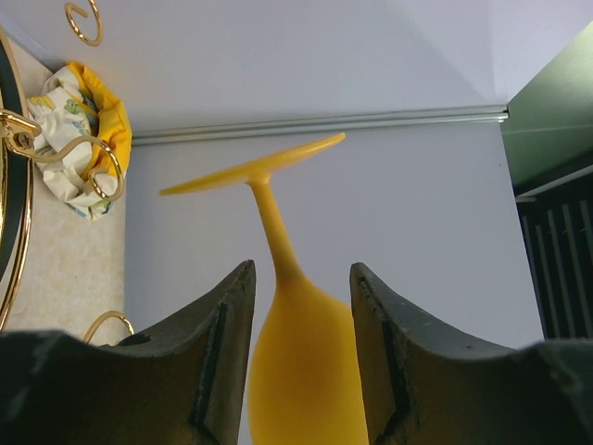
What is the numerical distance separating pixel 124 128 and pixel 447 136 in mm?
745

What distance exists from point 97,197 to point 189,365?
0.639 metres

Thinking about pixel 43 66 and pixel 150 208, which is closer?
pixel 43 66

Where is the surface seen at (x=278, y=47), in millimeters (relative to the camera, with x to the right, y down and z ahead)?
(-41, -311, 640)

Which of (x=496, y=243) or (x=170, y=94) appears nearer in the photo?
(x=170, y=94)

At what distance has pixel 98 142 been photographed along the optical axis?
0.595 metres

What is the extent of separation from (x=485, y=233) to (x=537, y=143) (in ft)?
3.569

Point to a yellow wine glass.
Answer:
(301, 362)

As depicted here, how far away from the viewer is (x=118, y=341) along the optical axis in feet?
2.497

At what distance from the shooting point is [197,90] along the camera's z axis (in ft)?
2.472

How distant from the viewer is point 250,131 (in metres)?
0.906

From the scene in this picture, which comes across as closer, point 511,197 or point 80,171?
point 80,171

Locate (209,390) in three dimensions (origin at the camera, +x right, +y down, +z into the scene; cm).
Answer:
(-2.0, 3.6, 7.8)

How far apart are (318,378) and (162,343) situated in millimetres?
89

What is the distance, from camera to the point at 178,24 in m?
0.567

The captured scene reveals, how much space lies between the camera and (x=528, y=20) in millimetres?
610

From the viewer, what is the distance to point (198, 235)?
876 mm

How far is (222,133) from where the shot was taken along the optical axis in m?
0.907
